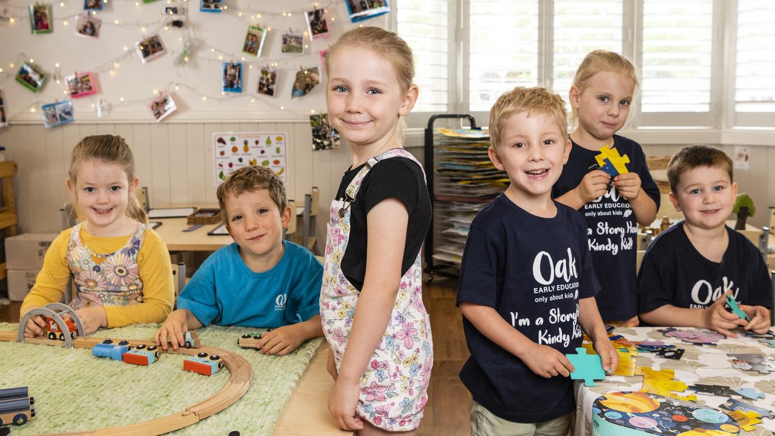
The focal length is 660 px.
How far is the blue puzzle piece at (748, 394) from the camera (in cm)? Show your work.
Edges: (734, 391), (765, 394)
Physical size: about 4.8 cm
Apparent size = sqrt((765 - 734)^2 + (394 - 391)^2) = 31 px
Depth = focal length * physical size / apparent size = 660 * 4.8 / 31 = 102.2 cm
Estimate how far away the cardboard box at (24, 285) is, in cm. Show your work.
Edges: (22, 269), (22, 301)
Physical size: about 18.7 cm
Apparent size = 301 - 269 = 32 px
Depth = focal length * physical size / apparent size = 660 * 18.7 / 32 = 385.7 cm
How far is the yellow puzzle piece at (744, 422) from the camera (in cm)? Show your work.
Edges: (728, 414), (759, 414)
Physical size: about 4.4 cm
Apparent size = 759 - 728 = 31 px
Depth = focal length * physical size / apparent size = 660 * 4.4 / 31 = 93.7 cm
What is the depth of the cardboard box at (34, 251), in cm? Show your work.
Edges: (4, 239), (54, 239)
Physical size: about 29.4 cm
Apparent size = 54 - 4 = 50 px
Depth = focal length * physical size / apparent size = 660 * 29.4 / 50 = 388.1 cm
